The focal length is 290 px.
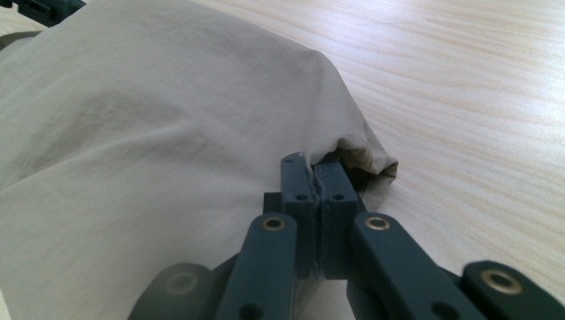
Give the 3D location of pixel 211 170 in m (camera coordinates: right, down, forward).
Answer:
(-0.027, 0.004, 0.109)

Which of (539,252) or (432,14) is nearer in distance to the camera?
(539,252)

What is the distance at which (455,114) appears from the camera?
16.9cm

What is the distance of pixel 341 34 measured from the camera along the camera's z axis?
8.95 inches

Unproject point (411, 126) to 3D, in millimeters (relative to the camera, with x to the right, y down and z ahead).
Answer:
(75, -20, 169)

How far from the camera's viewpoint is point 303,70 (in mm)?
133

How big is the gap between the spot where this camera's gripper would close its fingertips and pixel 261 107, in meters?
0.04

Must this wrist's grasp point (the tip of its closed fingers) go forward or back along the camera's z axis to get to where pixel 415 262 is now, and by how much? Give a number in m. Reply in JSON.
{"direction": "back", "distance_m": 0.057}

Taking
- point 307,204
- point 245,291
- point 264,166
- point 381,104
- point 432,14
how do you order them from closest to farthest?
1. point 245,291
2. point 307,204
3. point 264,166
4. point 381,104
5. point 432,14

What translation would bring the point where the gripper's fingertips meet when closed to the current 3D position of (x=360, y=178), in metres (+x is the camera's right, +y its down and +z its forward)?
(0.032, 0.003, 0.038)

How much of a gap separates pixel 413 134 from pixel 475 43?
0.314 ft

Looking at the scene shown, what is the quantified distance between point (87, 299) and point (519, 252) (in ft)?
0.54

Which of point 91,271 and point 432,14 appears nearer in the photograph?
point 91,271

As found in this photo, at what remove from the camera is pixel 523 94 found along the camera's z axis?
17.0cm

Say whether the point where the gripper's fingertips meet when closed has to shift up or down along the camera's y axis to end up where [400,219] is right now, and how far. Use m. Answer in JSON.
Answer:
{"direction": "down", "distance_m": 0.022}

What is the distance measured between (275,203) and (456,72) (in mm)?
171

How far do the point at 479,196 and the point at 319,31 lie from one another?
6.56 inches

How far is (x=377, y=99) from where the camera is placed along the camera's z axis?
18.4 centimetres

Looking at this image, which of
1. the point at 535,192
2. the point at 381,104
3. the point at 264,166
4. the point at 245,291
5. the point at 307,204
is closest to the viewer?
the point at 245,291

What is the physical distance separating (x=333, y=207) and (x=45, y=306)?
95mm

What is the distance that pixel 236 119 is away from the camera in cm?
12.4

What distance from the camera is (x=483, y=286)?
0.05 m

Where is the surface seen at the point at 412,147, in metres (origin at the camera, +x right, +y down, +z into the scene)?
(0.072, -0.007, 0.161)

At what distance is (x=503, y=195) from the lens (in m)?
0.14

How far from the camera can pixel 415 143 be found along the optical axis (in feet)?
0.53

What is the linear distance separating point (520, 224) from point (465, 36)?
0.465 ft
